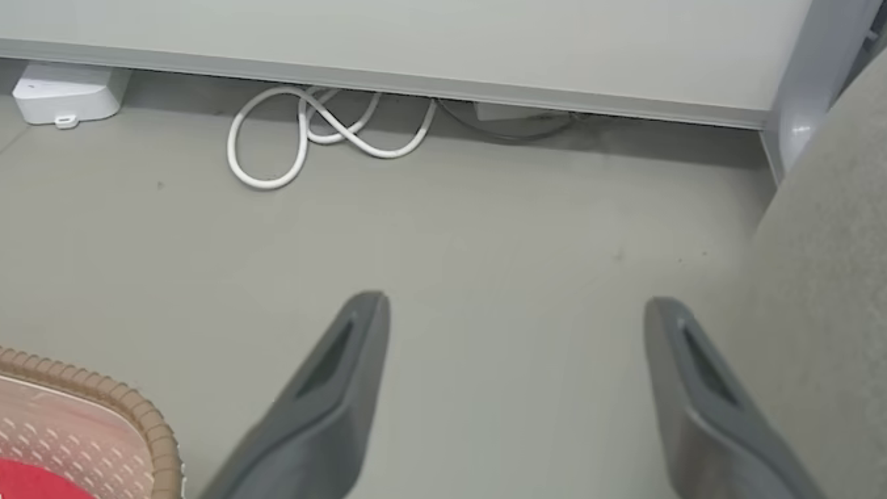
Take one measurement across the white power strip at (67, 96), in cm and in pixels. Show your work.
True size ~ 10.3 cm
Edges: (12, 93), (121, 100)
Size in the image = sqrt((121 - 12)**2 + (100 - 93)**2) = 109 px
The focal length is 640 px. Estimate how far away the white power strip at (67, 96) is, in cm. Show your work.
Distance = focal length * true size / size in the image = 640 * 10.3 / 109 = 60.5 cm
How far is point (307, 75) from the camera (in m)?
0.601
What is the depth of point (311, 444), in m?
0.077
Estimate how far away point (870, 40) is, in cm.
52.1
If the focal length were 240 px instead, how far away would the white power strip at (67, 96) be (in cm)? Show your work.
Distance = focal length * true size / size in the image = 240 * 10.3 / 109 = 22.7 cm
